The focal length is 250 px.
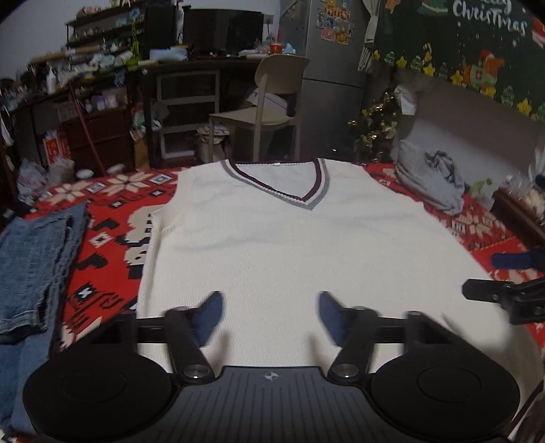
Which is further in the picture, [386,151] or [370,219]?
[386,151]

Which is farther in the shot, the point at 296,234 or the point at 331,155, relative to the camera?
the point at 331,155

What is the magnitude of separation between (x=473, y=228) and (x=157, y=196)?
1.717ft

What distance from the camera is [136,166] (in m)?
1.53

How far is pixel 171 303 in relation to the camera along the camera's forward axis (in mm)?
202

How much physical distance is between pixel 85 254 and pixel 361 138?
5.347 ft

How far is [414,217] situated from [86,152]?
71.85 inches

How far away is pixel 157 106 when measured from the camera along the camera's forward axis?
142.3 centimetres

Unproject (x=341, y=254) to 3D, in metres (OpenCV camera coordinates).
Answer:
(0.073, 0.017, 0.261)

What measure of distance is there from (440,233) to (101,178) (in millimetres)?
585

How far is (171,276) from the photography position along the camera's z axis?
0.740ft

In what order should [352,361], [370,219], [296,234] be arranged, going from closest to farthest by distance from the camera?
[352,361] → [296,234] → [370,219]

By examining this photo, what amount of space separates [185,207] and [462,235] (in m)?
0.41

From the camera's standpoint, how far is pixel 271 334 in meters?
0.19

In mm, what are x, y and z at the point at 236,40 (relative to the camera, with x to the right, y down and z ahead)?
(-268, -1475, 1454)

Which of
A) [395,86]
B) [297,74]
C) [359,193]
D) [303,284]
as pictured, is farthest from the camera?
[395,86]

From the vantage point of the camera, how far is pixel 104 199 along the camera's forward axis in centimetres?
33.9

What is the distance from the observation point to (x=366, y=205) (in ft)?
1.13

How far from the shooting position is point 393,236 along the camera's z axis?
29.0 cm

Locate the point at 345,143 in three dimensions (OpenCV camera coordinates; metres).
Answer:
(0.516, -0.665, 1.649)

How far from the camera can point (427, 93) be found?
1087 millimetres

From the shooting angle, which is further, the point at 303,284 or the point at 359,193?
the point at 359,193

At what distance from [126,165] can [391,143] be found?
1.79 m
